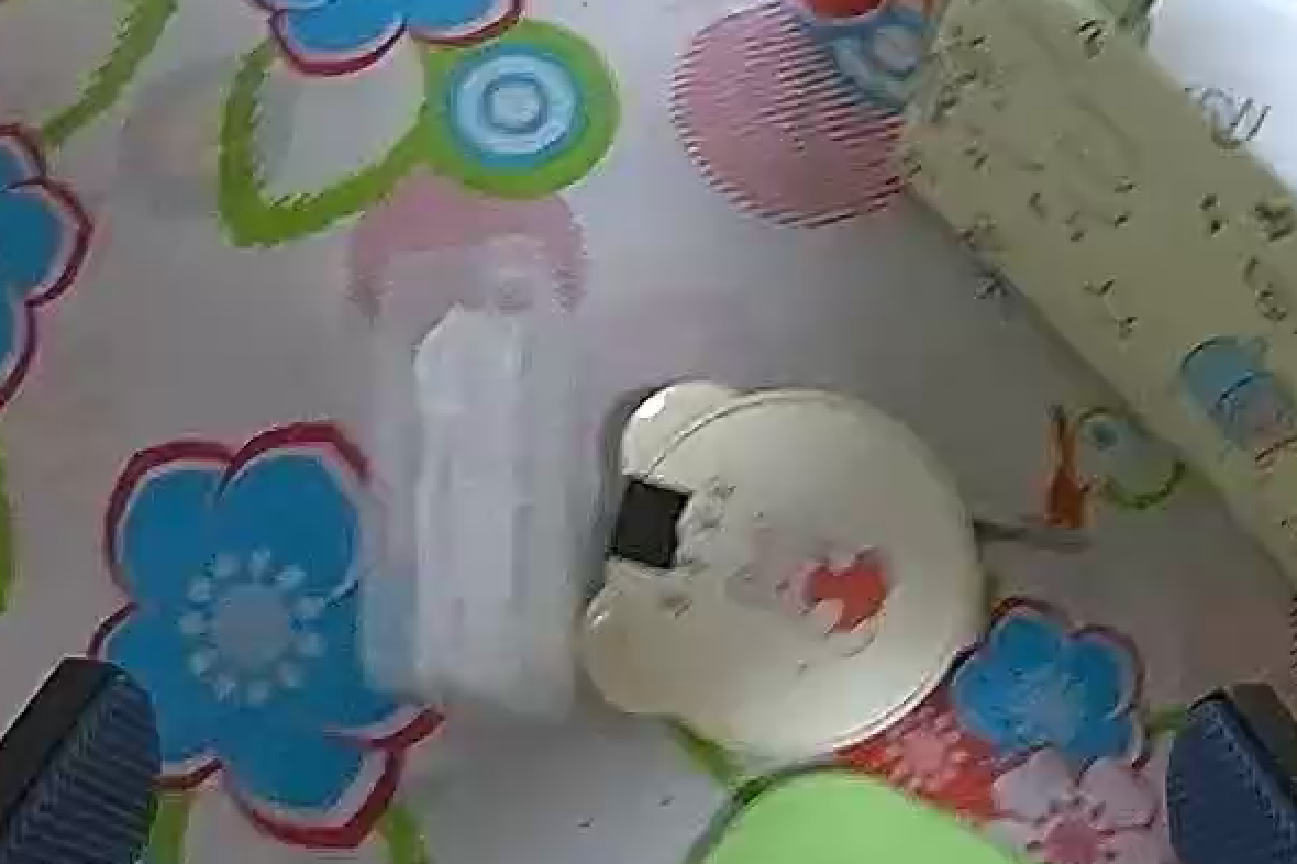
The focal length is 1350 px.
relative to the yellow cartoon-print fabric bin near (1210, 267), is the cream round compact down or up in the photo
Down

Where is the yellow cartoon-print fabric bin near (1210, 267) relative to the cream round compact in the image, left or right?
Right

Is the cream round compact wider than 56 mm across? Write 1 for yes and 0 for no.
1

